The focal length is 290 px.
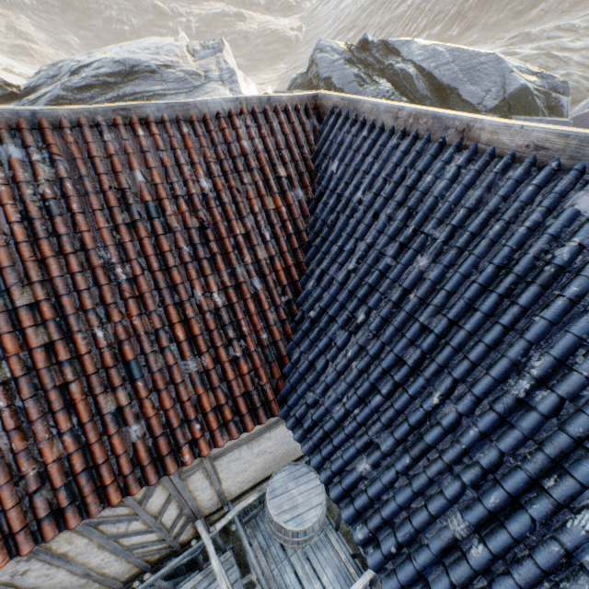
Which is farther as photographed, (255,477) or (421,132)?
(255,477)

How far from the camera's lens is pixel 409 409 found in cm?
282

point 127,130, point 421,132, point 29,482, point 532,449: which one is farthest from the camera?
point 127,130

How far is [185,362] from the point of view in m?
3.48

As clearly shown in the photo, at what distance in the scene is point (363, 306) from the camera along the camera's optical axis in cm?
345

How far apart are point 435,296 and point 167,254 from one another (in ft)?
10.0

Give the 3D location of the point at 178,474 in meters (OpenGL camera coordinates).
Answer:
(-1.45, -2.23, -3.66)

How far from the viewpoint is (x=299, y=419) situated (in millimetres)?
3564

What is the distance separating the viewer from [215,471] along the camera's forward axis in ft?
13.5

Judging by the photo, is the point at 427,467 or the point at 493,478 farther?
the point at 427,467

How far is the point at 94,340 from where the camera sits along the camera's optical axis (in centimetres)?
320

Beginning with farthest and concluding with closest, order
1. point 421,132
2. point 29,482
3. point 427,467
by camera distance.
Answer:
point 421,132 → point 29,482 → point 427,467

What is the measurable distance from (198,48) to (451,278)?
22.6 metres

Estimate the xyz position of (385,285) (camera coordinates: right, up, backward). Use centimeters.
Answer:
(101, 10, -327)

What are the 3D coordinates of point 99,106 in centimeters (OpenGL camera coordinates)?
(-235, 228, -356)

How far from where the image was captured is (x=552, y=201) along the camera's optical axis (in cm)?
243

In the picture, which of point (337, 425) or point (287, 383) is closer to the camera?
point (337, 425)

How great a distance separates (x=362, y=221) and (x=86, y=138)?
11.3 ft

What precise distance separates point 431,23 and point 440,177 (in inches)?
3373

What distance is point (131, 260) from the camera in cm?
343

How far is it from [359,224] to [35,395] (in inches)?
157

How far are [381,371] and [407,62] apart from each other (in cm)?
1939

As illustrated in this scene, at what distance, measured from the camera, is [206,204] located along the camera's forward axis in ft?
12.9
